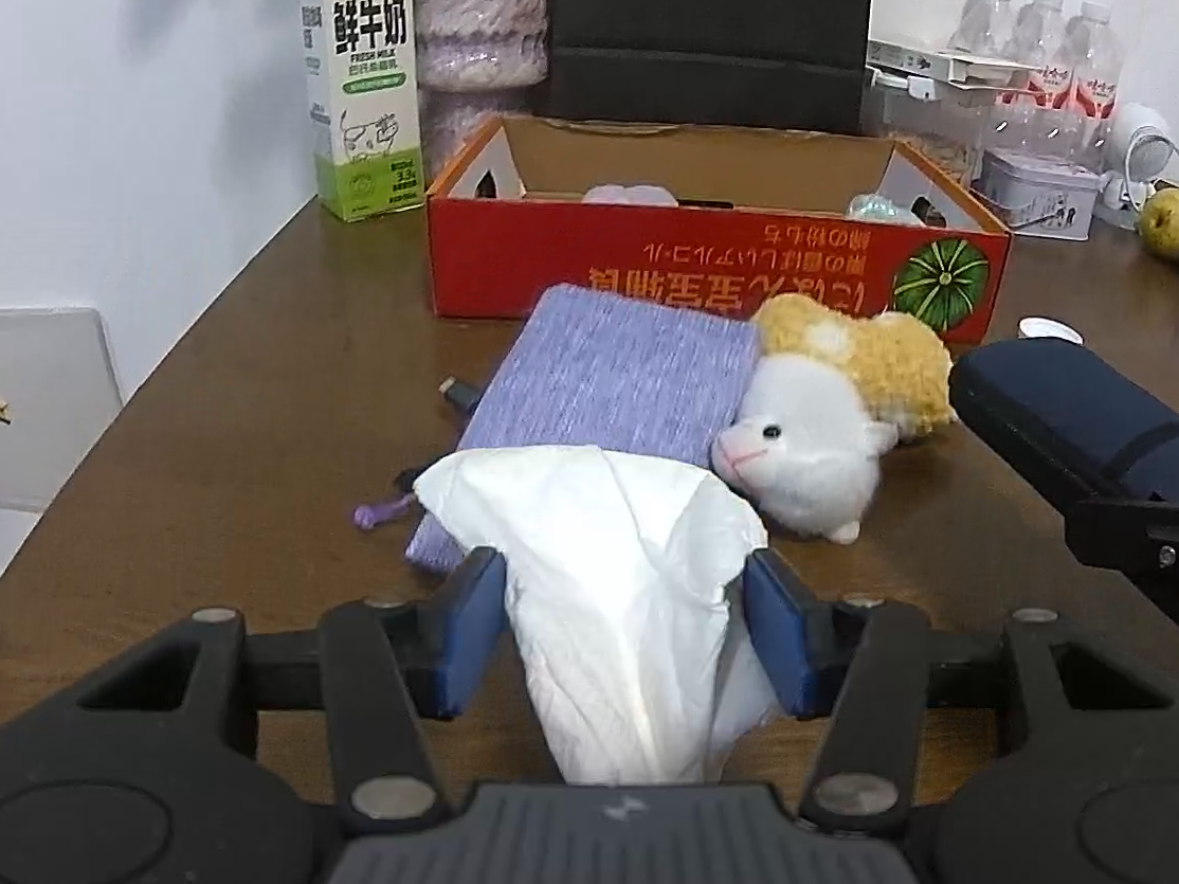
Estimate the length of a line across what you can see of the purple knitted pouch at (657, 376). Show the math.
True size ≈ 9.6 cm
Opposite edges: (501, 366), (746, 383)
Apparent size = √((746 - 501)² + (383 - 366)²) = 246 px
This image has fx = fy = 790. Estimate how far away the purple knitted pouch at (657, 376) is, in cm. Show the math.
Depth = focal length × true size / apparent size = 790 × 9.6 / 246 = 30.8 cm
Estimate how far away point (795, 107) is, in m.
0.604
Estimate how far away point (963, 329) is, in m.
0.434
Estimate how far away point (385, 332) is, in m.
0.423
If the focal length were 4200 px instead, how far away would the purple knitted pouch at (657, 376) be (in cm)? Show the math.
Depth = focal length × true size / apparent size = 4200 × 9.6 / 246 = 163.9 cm
